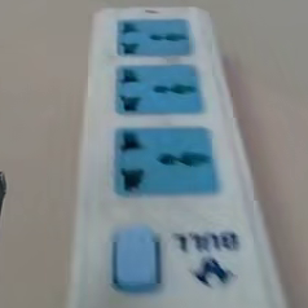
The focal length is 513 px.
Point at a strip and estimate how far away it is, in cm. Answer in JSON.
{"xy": [168, 178], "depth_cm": 17.2}
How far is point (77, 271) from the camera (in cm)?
14.4
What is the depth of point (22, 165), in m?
0.222
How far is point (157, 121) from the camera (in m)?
0.194
